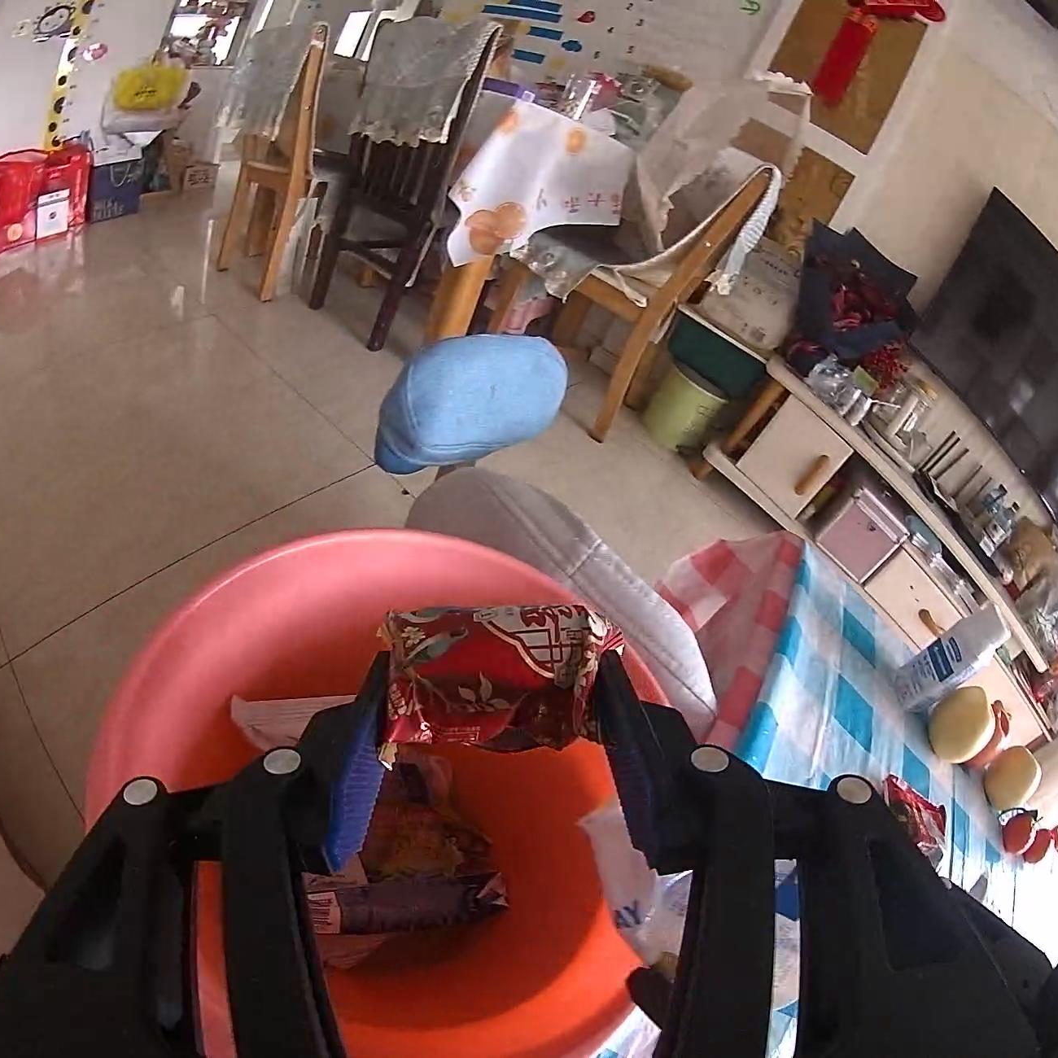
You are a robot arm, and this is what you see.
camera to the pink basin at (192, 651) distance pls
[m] 0.152
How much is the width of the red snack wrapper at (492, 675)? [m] 0.044
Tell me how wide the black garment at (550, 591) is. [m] No black garment in this image.
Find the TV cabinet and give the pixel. (865, 488)
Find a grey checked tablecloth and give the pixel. Not in the image.
